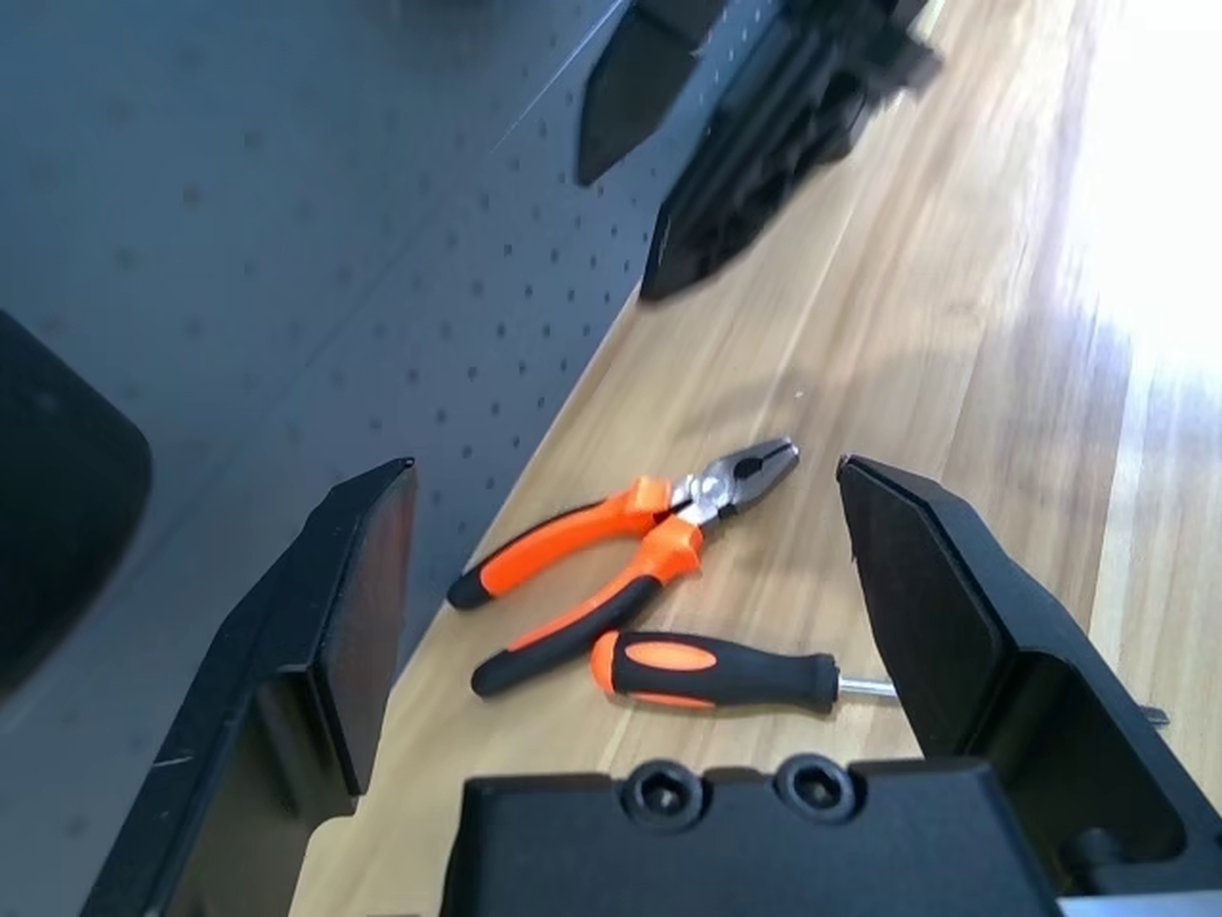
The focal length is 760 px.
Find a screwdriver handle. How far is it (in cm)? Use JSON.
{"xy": [680, 669], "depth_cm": 25.8}
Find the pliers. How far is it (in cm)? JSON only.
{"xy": [669, 514], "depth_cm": 31.2}
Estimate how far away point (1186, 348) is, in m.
0.305
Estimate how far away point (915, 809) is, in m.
0.059
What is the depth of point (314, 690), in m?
0.080
